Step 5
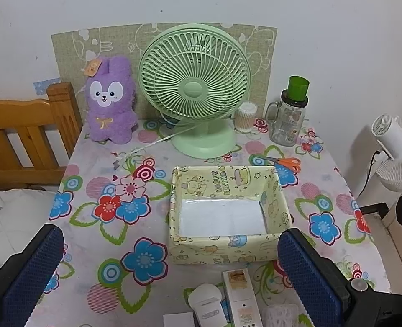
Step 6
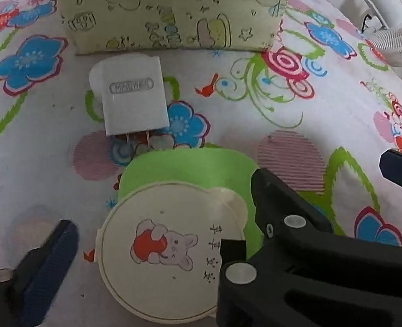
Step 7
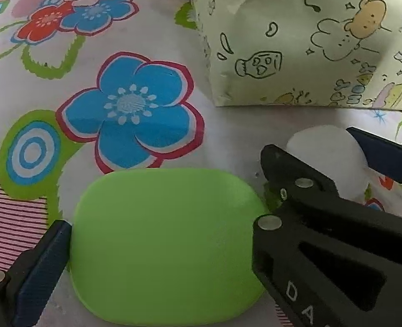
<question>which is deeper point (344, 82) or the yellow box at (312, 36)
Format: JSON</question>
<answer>{"result": "point (344, 82)"}</answer>
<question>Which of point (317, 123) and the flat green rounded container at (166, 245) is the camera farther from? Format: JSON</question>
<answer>{"result": "point (317, 123)"}</answer>
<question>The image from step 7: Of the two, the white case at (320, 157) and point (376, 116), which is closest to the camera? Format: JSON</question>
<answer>{"result": "white case at (320, 157)"}</answer>
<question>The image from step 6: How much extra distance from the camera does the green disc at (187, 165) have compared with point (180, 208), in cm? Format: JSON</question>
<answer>{"result_cm": 2.5}</answer>
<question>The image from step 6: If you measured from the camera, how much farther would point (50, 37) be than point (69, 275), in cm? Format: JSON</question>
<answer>{"result_cm": 10.0}</answer>
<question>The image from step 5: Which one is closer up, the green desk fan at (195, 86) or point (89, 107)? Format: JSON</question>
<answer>{"result": "green desk fan at (195, 86)"}</answer>
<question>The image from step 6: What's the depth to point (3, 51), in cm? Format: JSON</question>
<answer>{"result_cm": 20.2}</answer>
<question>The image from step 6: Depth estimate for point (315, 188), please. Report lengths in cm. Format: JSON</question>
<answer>{"result_cm": 17.1}</answer>
